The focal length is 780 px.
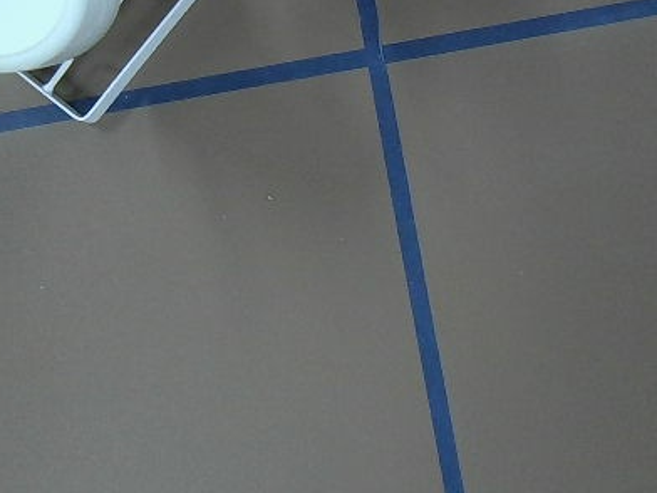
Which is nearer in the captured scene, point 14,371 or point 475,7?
point 475,7

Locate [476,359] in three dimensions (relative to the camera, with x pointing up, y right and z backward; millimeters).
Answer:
(-59, 78, -412)

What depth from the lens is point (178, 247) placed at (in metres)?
0.417

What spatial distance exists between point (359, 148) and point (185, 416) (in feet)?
0.552

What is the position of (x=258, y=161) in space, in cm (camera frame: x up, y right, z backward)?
(4.5, -3.7, -41.2)

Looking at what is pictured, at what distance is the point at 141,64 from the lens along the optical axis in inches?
16.21

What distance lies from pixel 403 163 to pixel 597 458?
186 millimetres

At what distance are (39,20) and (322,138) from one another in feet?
0.585

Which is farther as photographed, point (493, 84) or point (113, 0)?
point (493, 84)

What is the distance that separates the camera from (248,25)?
0.407 meters

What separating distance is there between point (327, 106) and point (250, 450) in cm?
18.5

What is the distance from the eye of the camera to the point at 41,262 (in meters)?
0.422

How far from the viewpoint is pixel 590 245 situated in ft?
1.327

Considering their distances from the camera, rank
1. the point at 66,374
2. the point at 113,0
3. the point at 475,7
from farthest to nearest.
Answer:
the point at 66,374 → the point at 475,7 → the point at 113,0

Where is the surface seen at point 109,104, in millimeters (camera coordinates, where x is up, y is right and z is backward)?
(75, -115, -413)

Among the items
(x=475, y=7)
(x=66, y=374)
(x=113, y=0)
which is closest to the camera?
(x=113, y=0)

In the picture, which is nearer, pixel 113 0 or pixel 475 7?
pixel 113 0

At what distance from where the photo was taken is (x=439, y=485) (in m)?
0.418

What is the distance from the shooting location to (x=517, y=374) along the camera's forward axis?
0.412 meters

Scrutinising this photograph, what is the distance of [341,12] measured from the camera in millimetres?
404

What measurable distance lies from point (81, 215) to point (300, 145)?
12.1 cm

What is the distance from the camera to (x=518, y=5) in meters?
0.398

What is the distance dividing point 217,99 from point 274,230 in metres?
0.075
